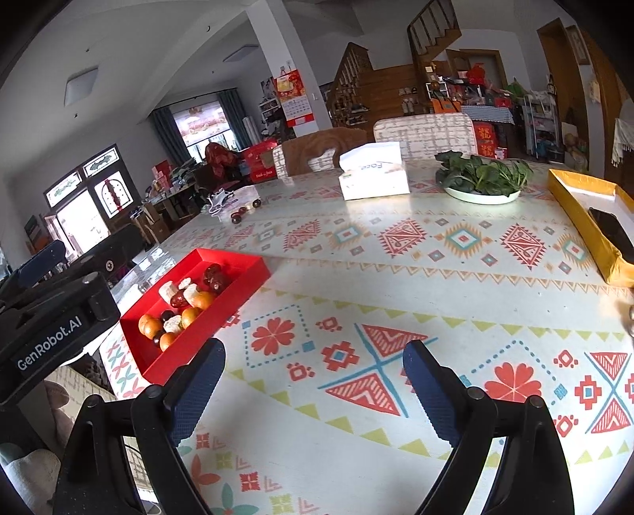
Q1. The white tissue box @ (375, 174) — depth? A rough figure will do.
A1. Roughly 17 inches.

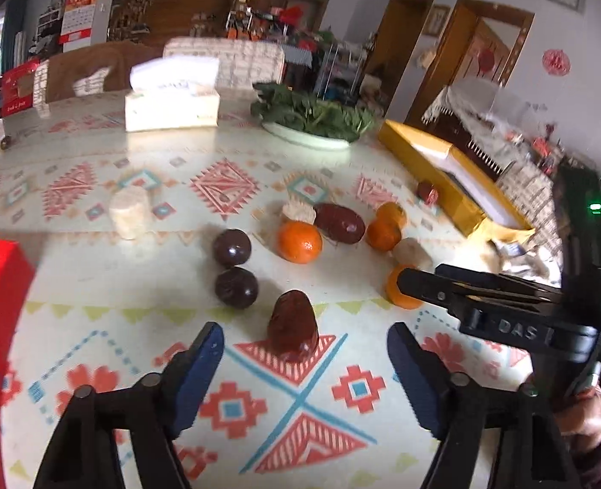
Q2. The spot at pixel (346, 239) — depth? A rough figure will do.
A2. Roughly 9 inches.

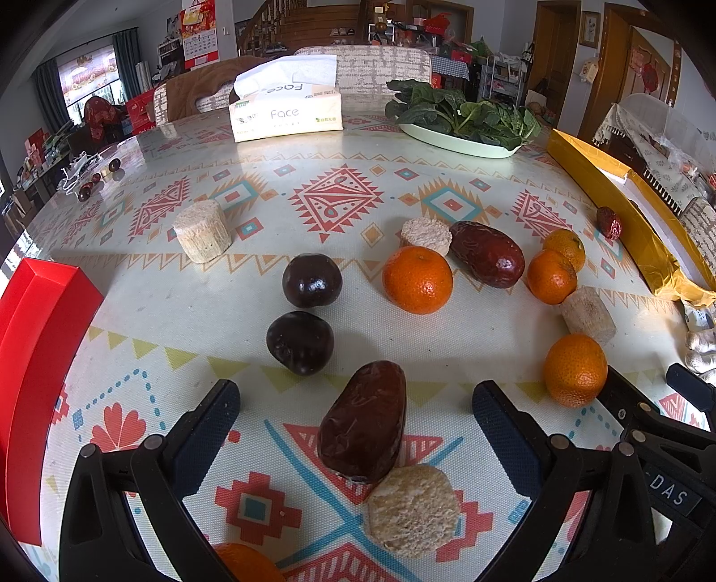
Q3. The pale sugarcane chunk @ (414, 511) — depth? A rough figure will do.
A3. Roughly 3 inches.

